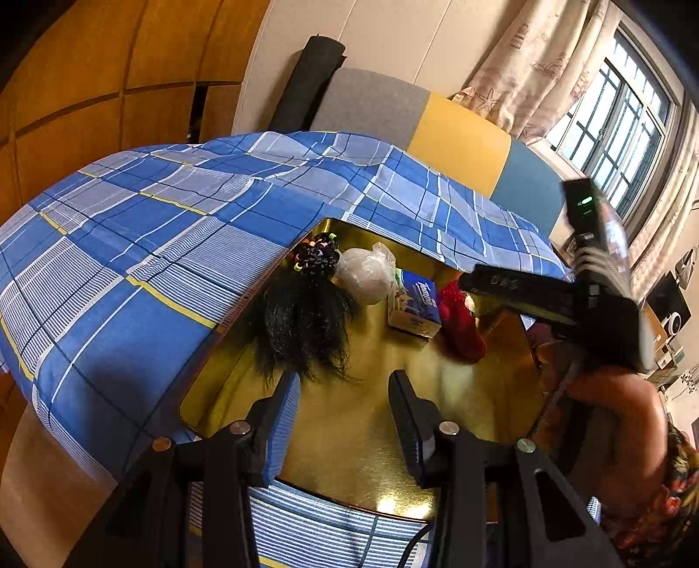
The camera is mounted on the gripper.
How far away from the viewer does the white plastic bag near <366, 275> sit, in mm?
Roughly 253 millimeters from the viewpoint.
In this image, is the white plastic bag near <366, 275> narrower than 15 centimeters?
Yes.
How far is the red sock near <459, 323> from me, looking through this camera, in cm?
Estimated at 27.4 centimeters.
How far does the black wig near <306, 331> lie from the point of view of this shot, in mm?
Depth: 222 millimeters.
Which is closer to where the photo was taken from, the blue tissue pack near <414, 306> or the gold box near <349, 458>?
I'd say the gold box.
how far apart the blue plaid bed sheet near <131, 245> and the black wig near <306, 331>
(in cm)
Best guess: 24.8 centimeters.
